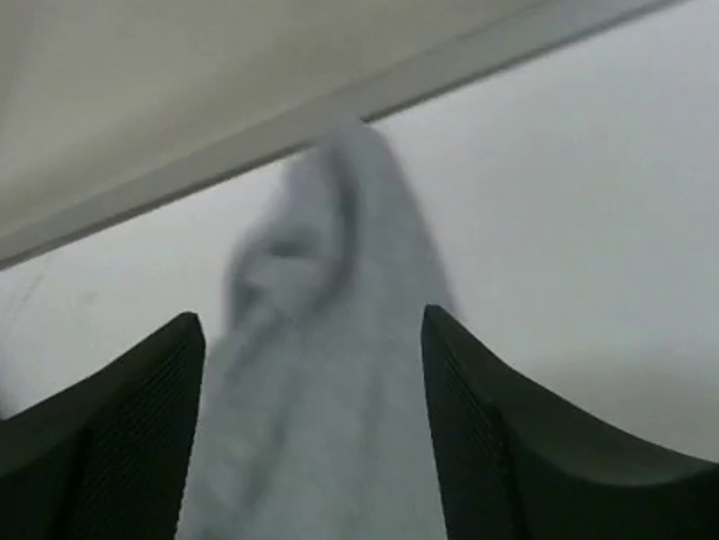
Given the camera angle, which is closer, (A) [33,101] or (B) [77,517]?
(B) [77,517]

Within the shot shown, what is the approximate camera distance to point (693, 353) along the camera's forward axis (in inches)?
9.76

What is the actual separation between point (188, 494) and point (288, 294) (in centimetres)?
13.8

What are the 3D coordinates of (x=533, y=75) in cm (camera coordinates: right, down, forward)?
(7.4, -8.3, 29.8)

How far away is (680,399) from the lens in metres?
0.25

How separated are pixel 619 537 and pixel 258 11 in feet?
0.89

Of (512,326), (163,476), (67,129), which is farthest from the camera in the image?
(67,129)

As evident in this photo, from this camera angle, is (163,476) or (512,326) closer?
(163,476)

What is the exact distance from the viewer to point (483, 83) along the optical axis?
0.31 meters

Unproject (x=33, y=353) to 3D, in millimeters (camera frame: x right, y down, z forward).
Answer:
(-264, 67, 560)

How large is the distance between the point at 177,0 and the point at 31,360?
393 mm

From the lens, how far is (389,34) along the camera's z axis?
313 mm

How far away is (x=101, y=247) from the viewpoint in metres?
0.51

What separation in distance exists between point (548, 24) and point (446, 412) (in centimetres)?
22.3

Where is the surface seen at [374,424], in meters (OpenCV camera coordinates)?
(0.007, 0.072, 0.333)

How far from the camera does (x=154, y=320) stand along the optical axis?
45.6 centimetres

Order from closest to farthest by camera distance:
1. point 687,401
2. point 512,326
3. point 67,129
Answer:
point 687,401 → point 512,326 → point 67,129

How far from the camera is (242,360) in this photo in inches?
15.64

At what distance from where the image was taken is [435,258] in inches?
12.64

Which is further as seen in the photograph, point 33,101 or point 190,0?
point 33,101

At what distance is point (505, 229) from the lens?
0.30 meters

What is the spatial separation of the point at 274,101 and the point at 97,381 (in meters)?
0.29

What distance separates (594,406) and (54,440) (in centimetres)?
22.7
